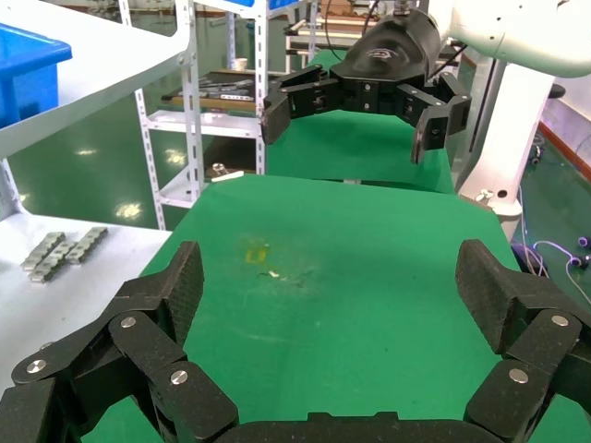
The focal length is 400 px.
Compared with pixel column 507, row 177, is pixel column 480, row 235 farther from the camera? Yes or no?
No.
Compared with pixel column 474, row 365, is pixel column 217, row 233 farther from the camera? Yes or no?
Yes.
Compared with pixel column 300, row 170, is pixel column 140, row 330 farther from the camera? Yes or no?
No.
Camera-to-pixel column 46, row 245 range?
30.5 inches.
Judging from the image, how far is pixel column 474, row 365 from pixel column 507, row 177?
56.6 inches.
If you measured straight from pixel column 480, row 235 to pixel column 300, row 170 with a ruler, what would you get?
30.7 inches.
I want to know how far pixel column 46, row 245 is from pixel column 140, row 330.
31.6 inches.
